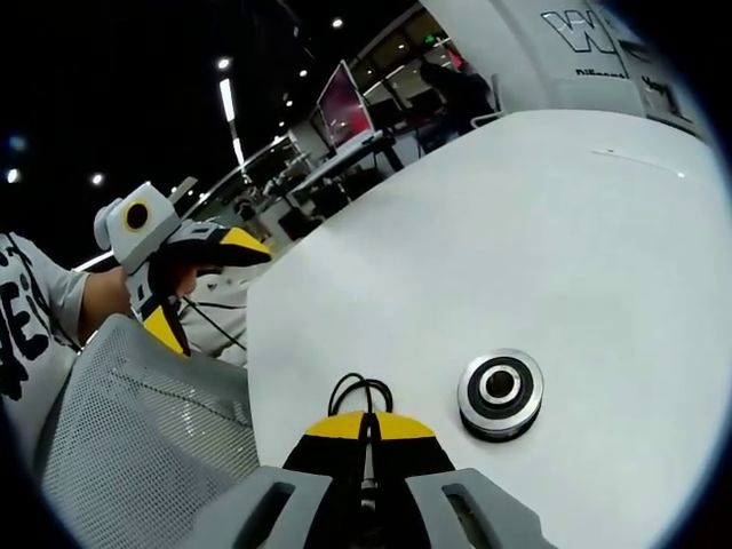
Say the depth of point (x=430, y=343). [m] 0.154 m.
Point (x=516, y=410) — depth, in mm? 81 mm.
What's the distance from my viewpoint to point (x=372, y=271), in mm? 260 mm.
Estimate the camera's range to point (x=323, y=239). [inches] 17.3 in.
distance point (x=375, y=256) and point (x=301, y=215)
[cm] 325.7 cm.
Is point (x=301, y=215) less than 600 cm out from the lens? Yes.
